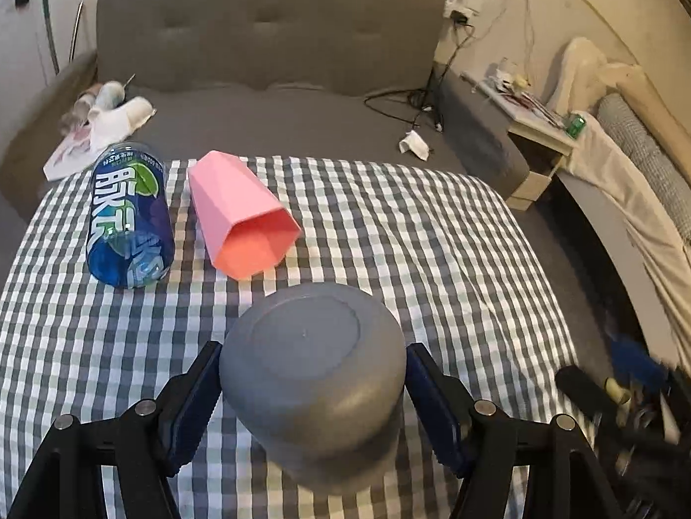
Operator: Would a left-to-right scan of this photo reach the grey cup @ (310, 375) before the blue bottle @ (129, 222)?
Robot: no
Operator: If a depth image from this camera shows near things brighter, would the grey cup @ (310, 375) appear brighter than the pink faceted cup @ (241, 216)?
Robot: yes
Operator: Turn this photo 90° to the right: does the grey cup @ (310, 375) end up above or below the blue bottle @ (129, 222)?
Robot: below
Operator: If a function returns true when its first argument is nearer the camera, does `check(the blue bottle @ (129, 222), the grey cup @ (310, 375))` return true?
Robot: no
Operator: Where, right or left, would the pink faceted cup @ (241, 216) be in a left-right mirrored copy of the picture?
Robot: right
